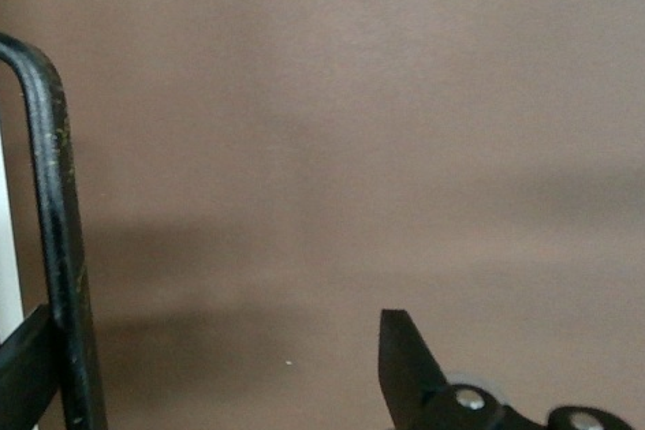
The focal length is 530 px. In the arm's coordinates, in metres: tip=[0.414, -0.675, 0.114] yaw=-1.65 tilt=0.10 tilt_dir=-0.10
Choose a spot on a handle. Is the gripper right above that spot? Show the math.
Handle: pixel (52, 216)
Spot straight below the gripper: (239, 256)
Error right in the image ≈ -0.042 m
Error up in the image ≈ 0.043 m
Image right, in the arm's axes = (cos(yaw), sin(yaw)) = (cos(-1.65), sin(-1.65)) = (-0.079, -0.997)
Image up, in the arm's axes = (-sin(yaw), cos(yaw)) = (0.997, -0.079)
Move = error right * image right + error up * image up = -0.042 * (-0.079, -0.997) + 0.043 * (0.997, -0.079) = (0.046, 0.038) m
Goal = tip + move = (0.414, -0.675) + (0.046, 0.038) = (0.460, -0.637) m
Length of the move = sqrt(0.046^2 + 0.038^2) = 0.060 m
Lined up (within 0.02 m)? 0.060 >= 0.02, so no
